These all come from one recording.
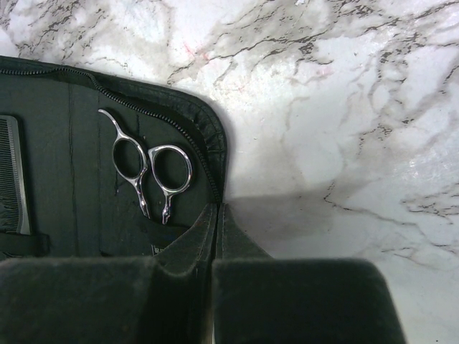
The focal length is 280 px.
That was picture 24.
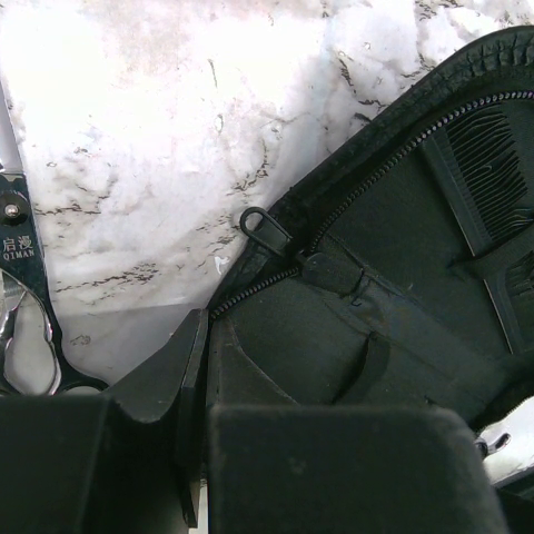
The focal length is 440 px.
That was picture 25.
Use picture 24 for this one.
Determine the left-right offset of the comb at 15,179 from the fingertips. Just about 5.6 inches to the left.
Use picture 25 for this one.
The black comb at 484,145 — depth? Close to 6.0 inches.
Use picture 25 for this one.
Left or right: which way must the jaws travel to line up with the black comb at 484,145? Right, I think.
